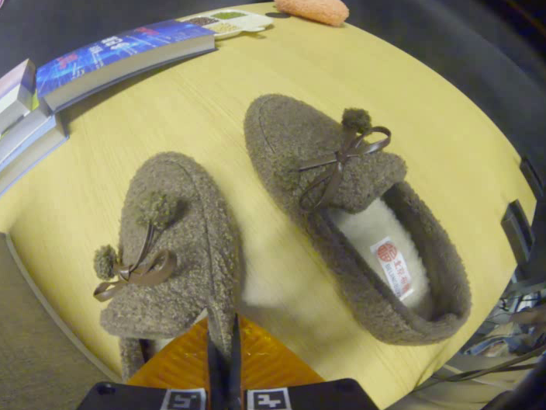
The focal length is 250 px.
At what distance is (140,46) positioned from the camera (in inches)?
9.63

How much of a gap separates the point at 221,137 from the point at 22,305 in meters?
0.258

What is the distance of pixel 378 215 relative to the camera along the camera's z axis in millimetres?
176

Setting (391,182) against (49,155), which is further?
(49,155)

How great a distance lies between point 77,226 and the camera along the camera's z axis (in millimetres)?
183

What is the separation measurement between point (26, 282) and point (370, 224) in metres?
0.308

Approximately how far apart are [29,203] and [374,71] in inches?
19.71

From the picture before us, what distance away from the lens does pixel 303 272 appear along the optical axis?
17.3 cm

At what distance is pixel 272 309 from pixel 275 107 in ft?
0.540

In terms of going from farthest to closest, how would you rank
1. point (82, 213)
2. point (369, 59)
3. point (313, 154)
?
point (369, 59), point (82, 213), point (313, 154)

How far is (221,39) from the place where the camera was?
338 mm

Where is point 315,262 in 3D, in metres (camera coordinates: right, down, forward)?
(0.031, 0.047, 0.177)

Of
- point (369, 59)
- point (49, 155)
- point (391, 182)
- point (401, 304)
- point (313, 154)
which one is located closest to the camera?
point (401, 304)

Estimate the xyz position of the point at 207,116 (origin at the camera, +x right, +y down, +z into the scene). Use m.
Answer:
(-0.064, -0.106, 0.244)

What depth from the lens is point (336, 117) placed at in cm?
24.8

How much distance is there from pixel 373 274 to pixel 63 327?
9.44 inches

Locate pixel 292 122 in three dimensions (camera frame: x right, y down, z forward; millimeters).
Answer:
(15, -66, 169)

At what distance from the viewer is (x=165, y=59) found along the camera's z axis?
0.271 metres

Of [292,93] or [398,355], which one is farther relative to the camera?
[292,93]

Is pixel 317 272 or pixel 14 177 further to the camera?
pixel 14 177

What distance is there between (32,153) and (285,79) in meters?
0.335

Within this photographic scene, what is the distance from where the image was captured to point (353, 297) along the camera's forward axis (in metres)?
0.133

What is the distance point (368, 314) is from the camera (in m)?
0.125
